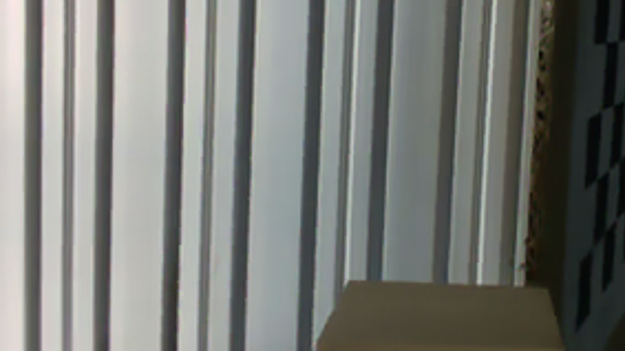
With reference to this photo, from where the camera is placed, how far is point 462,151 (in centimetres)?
58.0

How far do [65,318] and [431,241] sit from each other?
221 mm

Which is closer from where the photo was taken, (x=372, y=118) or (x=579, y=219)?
(x=579, y=219)

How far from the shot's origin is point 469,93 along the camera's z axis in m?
0.573

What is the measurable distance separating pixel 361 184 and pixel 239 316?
108mm

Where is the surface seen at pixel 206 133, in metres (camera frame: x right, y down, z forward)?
(-0.061, -0.025, 0.596)

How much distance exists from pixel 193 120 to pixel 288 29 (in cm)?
7.7

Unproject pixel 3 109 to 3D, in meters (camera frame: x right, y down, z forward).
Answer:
(-0.176, -0.039, 0.606)

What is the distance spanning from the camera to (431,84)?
0.575m

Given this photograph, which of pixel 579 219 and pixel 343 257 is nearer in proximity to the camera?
pixel 579 219

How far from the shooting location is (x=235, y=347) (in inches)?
24.34

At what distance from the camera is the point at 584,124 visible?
0.374 meters

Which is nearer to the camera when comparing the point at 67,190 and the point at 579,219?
the point at 579,219

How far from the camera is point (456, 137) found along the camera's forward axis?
22.81 inches

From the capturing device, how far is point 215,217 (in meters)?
0.604

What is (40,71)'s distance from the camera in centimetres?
60.0

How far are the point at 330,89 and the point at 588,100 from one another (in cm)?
23.0

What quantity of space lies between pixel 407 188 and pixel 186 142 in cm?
13.1

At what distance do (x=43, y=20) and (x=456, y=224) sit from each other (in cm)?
26.5

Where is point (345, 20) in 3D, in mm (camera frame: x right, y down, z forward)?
(19, -89, 574)

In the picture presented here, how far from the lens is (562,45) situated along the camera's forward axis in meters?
0.322
